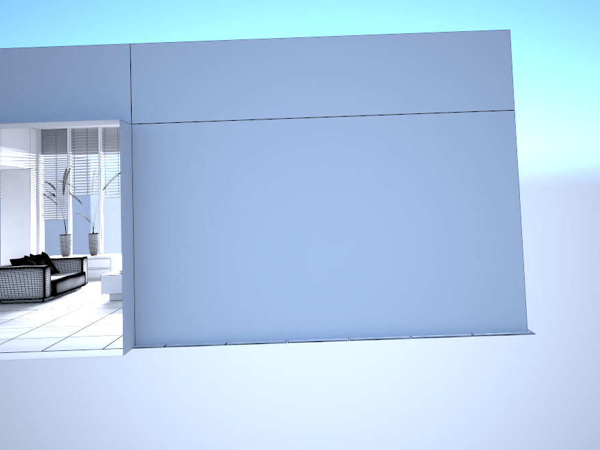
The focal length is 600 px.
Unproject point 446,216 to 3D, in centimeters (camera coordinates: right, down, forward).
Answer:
(148, -8, 600)

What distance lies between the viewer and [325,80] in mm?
5985

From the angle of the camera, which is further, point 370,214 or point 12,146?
point 12,146

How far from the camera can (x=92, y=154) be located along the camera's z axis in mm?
13100

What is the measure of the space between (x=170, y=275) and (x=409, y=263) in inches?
94.3

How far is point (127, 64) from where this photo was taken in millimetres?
6046

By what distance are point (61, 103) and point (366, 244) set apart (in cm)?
342

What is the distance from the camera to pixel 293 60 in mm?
5985

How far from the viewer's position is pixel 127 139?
5954 mm

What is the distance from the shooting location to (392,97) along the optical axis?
5969mm

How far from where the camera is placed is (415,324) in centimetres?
605

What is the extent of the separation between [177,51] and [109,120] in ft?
3.26

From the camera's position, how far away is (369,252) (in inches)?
238

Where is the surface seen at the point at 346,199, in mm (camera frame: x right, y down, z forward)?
(469, -259, 6027)

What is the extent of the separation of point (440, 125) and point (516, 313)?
202 centimetres

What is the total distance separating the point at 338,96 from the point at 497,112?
1.62 meters

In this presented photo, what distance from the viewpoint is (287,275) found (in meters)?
6.08

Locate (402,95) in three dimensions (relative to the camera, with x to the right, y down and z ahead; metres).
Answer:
(1.05, -1.31, 5.96)

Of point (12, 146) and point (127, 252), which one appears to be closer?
point (127, 252)

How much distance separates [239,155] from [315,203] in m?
0.91

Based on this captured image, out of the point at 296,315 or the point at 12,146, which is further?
the point at 12,146
